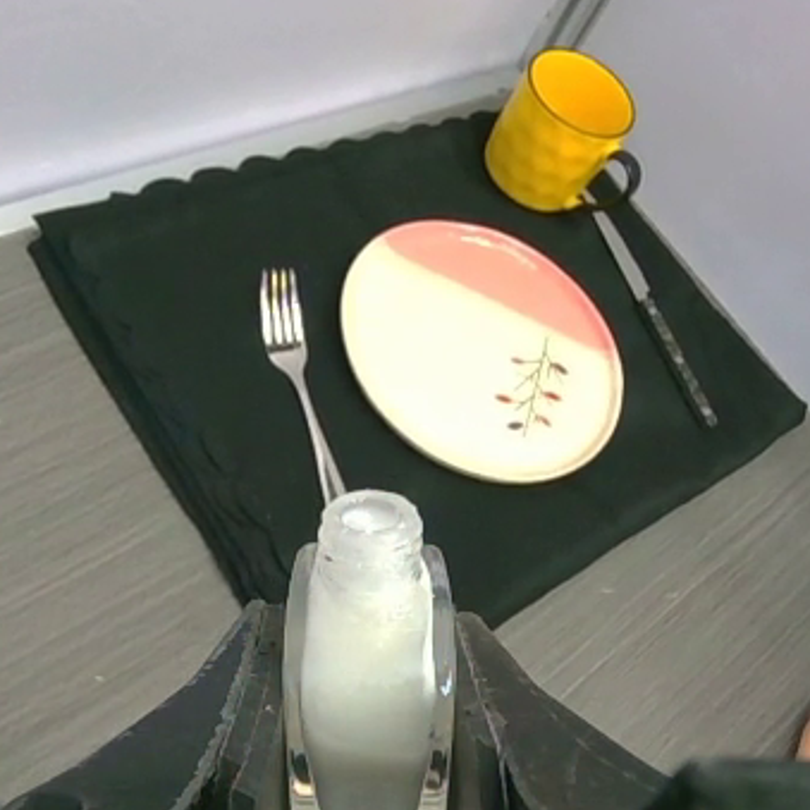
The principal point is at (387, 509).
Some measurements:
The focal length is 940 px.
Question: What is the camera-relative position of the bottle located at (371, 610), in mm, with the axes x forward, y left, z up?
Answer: (110, 2, -12)

